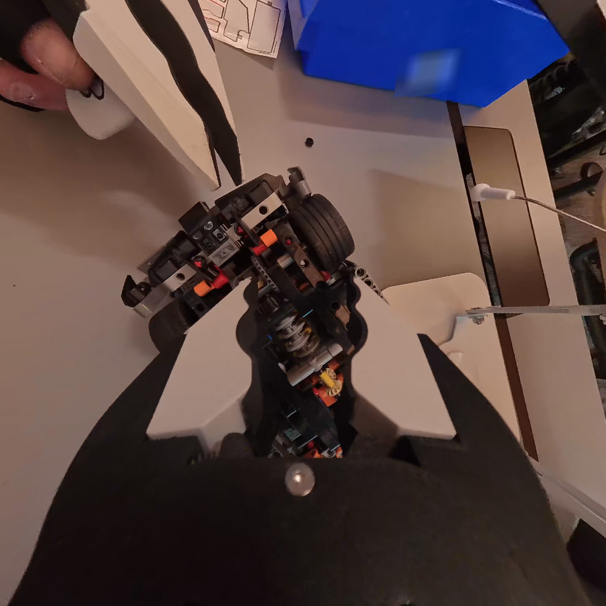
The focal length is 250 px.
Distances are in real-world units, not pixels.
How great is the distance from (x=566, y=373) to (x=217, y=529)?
49.2 centimetres

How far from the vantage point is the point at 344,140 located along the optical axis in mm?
269

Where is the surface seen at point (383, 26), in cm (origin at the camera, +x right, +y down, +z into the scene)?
(6.8, -23.6, 21.7)

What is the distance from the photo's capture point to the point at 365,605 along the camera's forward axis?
0.036 metres

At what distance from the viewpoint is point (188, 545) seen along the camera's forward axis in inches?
1.62

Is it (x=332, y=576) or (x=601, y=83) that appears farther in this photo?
(x=601, y=83)

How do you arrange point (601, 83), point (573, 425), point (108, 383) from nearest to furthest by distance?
1. point (601, 83)
2. point (108, 383)
3. point (573, 425)

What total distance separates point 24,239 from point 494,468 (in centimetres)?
27.4

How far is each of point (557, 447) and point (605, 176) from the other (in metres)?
0.361

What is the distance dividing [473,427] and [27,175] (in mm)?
289

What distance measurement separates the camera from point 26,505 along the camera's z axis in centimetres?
16.2

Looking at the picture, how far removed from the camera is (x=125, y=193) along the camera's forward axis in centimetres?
19.8

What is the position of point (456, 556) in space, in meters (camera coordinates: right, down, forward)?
(0.025, 0.040, 0.041)

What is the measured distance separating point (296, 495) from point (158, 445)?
0.034m

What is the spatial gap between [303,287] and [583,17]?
208mm

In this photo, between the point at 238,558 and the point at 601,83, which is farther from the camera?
the point at 601,83

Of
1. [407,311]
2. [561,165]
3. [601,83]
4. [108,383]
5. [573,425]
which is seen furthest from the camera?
[561,165]

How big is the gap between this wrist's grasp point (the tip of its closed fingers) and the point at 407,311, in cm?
16.4

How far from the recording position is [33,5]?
0.093 m

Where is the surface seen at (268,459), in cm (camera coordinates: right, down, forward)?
(-0.7, 3.2, 5.2)

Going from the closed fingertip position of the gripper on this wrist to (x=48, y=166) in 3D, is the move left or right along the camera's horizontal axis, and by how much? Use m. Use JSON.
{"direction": "left", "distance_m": 0.184}

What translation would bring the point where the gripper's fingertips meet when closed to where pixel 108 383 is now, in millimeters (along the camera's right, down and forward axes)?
(-141, 73, 30)

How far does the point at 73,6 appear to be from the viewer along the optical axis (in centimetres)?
8.4

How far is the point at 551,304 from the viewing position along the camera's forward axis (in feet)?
1.166

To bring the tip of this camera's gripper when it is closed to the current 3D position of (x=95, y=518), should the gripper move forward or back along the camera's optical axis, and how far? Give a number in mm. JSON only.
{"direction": "back", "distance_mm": 105}

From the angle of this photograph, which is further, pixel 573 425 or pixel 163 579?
pixel 573 425

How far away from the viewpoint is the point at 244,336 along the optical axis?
0.322 feet
